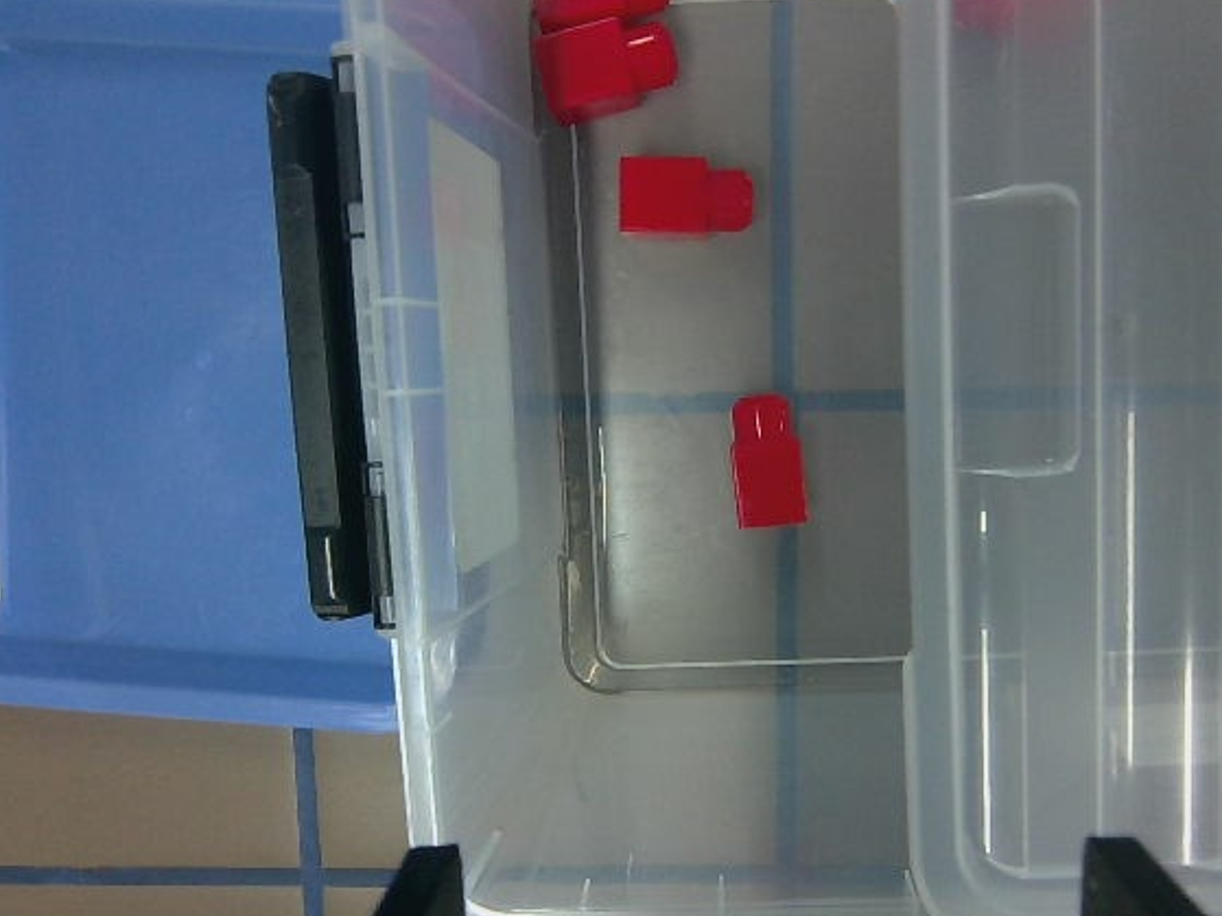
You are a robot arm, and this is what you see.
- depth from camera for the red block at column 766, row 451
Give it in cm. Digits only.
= 43.9
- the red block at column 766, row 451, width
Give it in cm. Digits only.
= 2.9
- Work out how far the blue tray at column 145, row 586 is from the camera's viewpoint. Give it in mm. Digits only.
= 492
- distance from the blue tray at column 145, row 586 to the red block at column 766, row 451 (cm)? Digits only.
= 30.9
